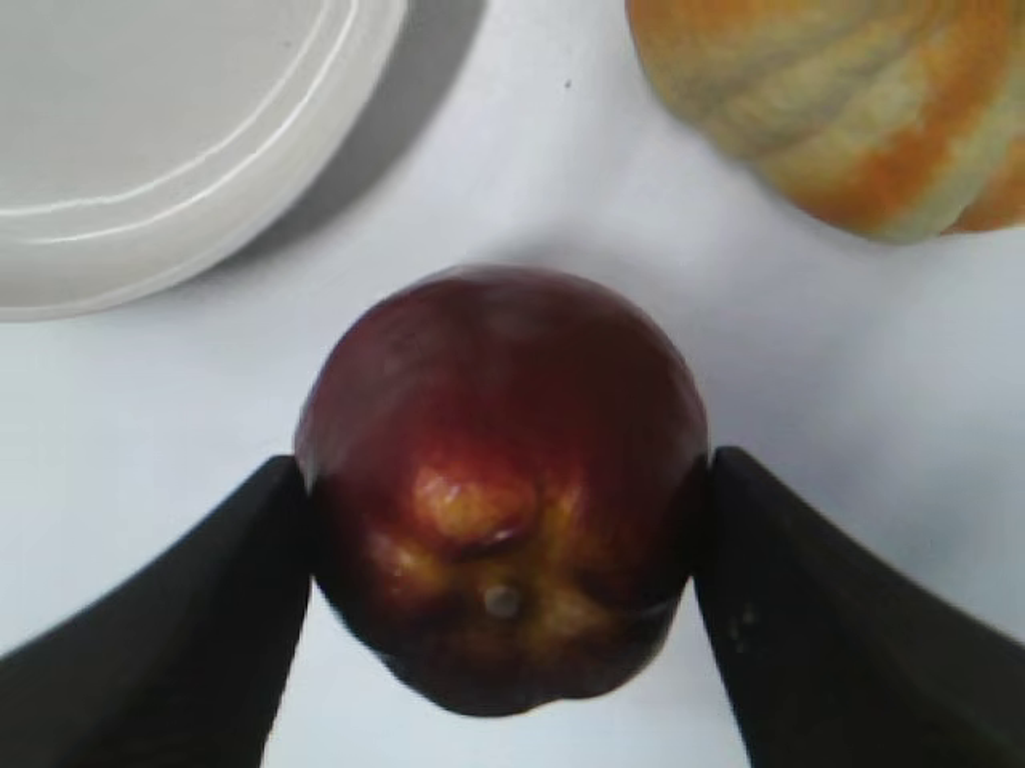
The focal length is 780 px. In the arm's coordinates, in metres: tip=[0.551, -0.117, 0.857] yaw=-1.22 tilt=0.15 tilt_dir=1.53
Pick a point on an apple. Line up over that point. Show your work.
Apple: pixel (500, 488)
Where the gripper would land: (508, 519)
Gap right in the picture ≈ 0.001 m
Gap up in the picture ≈ 0.017 m
Picture right, in the arm's axes = (cos(yaw), sin(yaw)) = (cos(-1.22), sin(-1.22)) = (0.344, -0.939)
Picture up, in the arm's axes = (-sin(yaw), cos(yaw)) = (0.939, 0.344)
Move = gap right × picture right + gap up × picture up = 0.001 × (0.344, -0.939) + 0.017 × (0.939, 0.344) = (0.016, 0.005) m
Target = tip + move = (0.551, -0.117) + (0.016, 0.005) = (0.567, -0.112) m
Distance to move = √(0.016² + 0.005²) = 0.017 m
Lined up before the move (within 0.02 m)? 0.017 < 0.02, so yes
